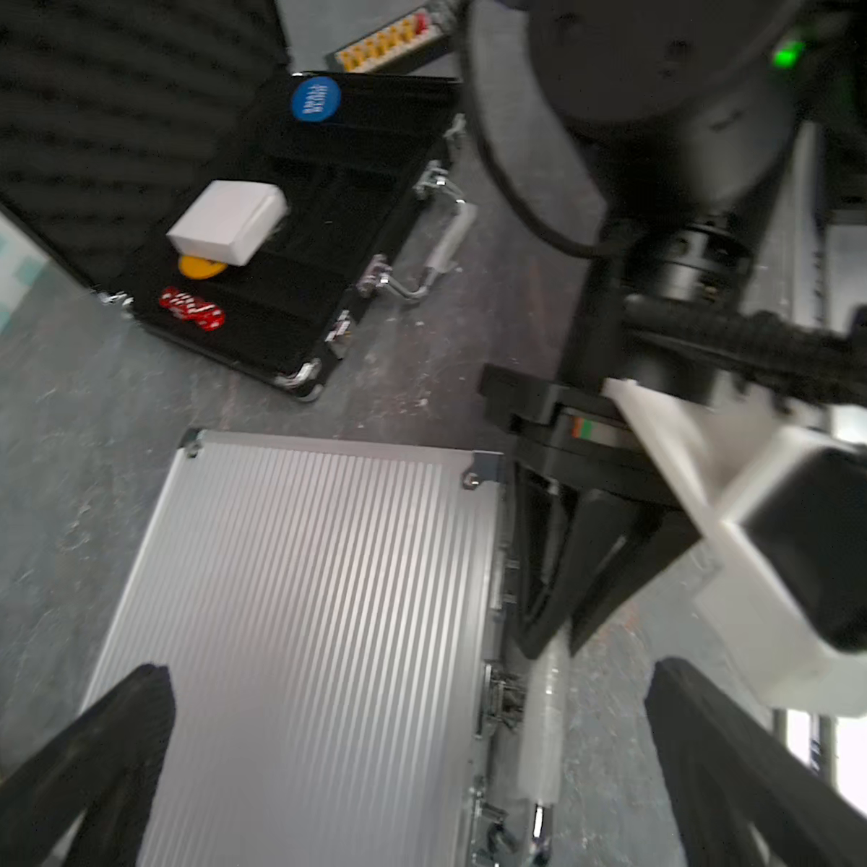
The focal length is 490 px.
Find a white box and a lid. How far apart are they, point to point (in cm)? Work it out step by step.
White box: at (235, 212), depth ≈ 41.0 cm
Lid: at (81, 103), depth ≈ 34.0 cm
Offset across the image ≈ 9.5 cm
Depth offset = 41.0 - 34.0 = 7.0 cm
Total distance = sqrt(offset across the image^2 + depth offset^2) = sqrt(9.5^2 + 7.0^2) = 11.8 cm
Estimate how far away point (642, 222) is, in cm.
16.5
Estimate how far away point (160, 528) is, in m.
0.282
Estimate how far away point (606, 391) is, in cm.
15.9
